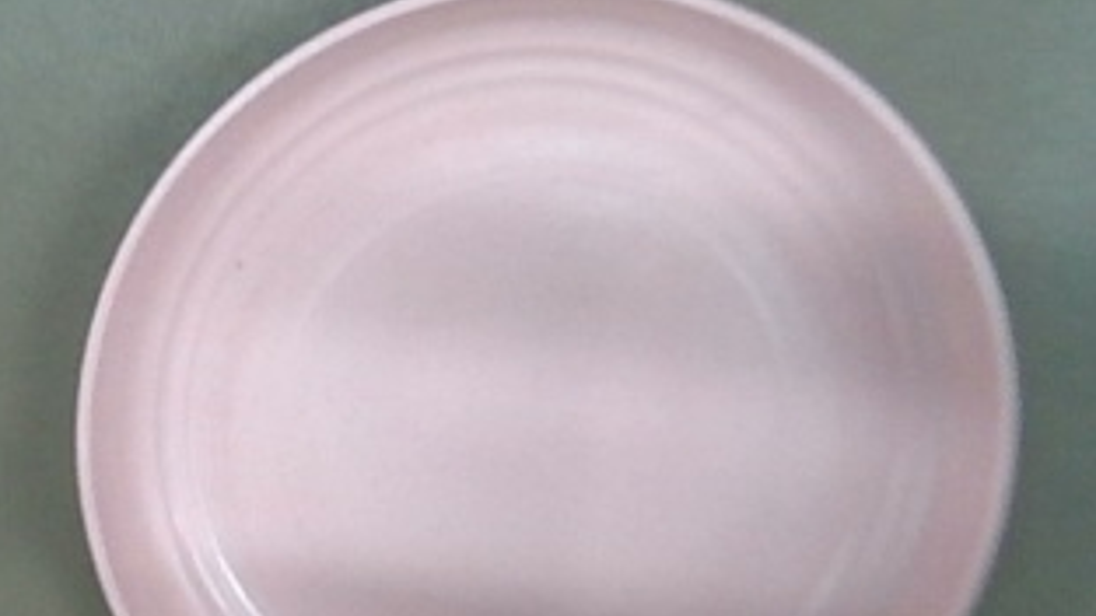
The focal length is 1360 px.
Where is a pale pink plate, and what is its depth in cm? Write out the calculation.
Location: (548, 421)
Edges: (78, 428), (1017, 428)
Apparent span = 1017 − 78 = 939 px
True span ≈ 20.3 cm
Depth = focal length × true span ÷ apparent span = 1360 × 20.3 ÷ 939 = 29.4 cm
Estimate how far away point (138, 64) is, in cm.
29.1
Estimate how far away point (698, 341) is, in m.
0.304
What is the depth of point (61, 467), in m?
0.314
